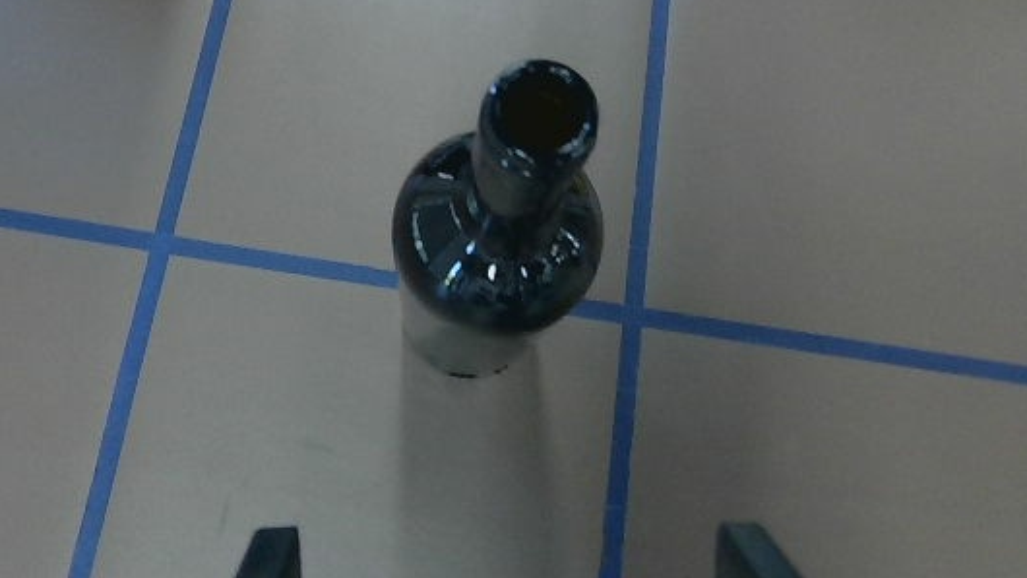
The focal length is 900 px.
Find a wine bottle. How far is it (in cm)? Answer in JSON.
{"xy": [500, 249], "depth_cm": 26.8}
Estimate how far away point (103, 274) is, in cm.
44.8
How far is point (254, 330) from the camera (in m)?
0.443
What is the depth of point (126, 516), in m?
0.416
